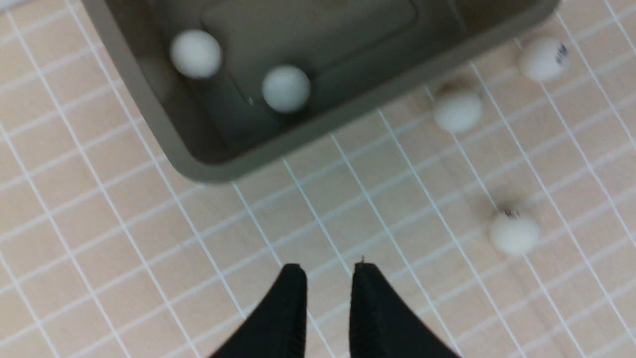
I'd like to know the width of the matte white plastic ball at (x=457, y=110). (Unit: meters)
Something like 0.041 metres.
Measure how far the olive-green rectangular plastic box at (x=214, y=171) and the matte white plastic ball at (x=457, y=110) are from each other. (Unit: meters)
roughly 0.204 metres
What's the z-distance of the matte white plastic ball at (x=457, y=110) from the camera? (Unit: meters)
Its depth is about 0.369 metres.
